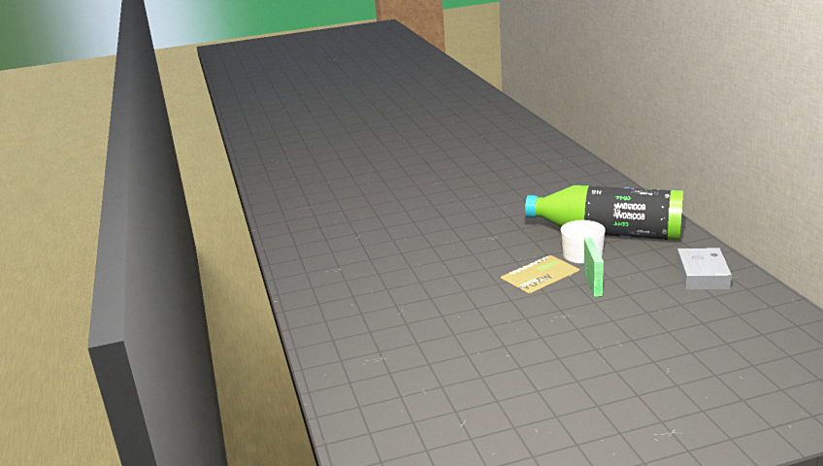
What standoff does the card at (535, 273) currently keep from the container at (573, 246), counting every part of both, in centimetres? 0.7 centimeters
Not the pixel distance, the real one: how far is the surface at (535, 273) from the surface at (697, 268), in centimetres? 19.1 centimeters
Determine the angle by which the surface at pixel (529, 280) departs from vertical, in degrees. 90 degrees
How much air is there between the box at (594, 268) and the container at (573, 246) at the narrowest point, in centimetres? 1.9 centimeters
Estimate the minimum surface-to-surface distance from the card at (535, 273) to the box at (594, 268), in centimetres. 0.5 centimeters
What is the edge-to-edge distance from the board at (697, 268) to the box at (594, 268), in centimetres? 9.8 centimeters
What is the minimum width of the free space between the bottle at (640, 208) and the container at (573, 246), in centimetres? 0.6 centimeters
